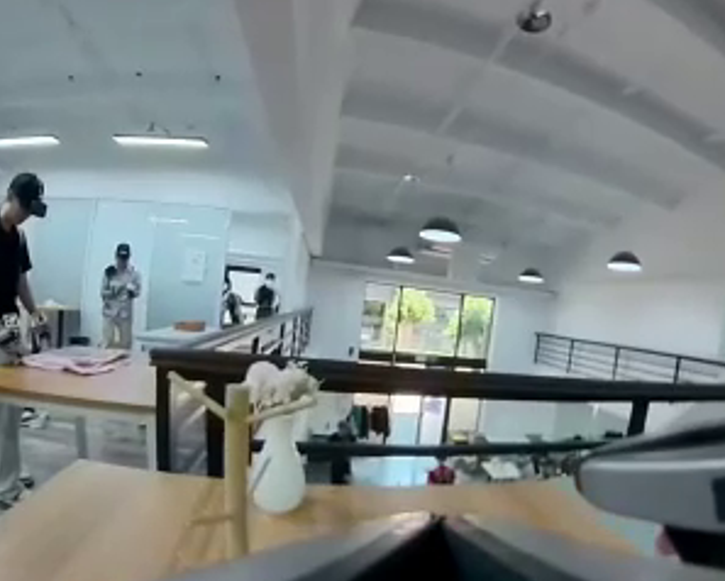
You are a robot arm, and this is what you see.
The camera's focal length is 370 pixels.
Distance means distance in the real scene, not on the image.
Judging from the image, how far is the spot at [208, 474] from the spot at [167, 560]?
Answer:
Best guess: 0.45 meters.
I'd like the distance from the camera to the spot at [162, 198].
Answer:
Its depth is about 5.18 meters.
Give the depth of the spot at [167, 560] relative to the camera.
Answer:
0.47 meters, roughly.
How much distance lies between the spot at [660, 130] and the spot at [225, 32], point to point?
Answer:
About 4.84 meters.
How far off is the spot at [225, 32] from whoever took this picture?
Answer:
I'd estimate 3.45 meters.
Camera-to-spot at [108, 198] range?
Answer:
Maybe 5.03 meters.
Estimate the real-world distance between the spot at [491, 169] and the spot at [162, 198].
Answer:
Roughly 4.79 meters.
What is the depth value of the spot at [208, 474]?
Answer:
It's 0.90 meters away.
